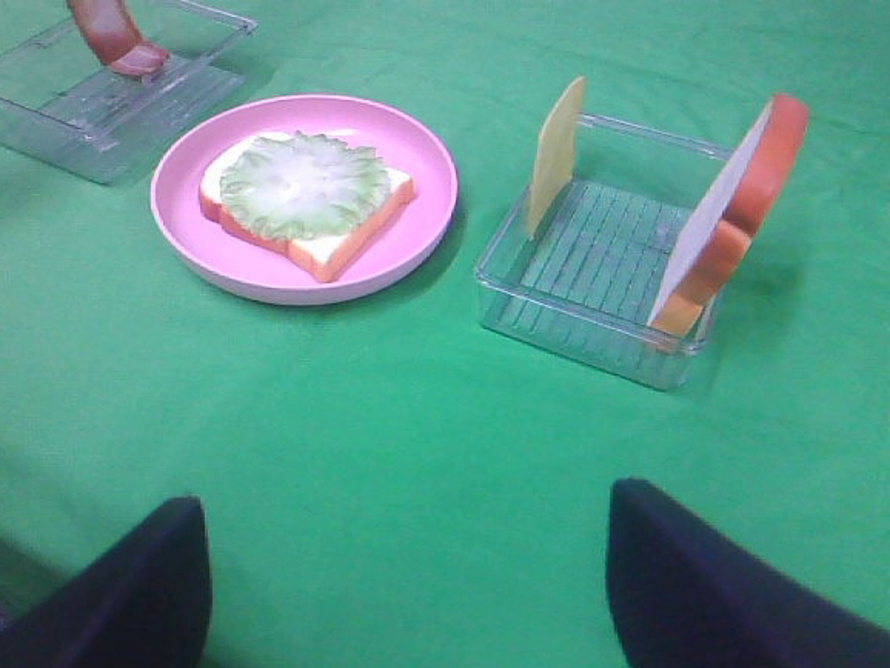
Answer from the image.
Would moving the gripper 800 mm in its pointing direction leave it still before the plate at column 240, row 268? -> No
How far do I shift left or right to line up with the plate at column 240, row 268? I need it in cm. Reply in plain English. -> Measured sideways from the fingers, the position of the plate at column 240, row 268 is 9.4 cm to the left.
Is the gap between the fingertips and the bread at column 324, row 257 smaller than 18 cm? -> No
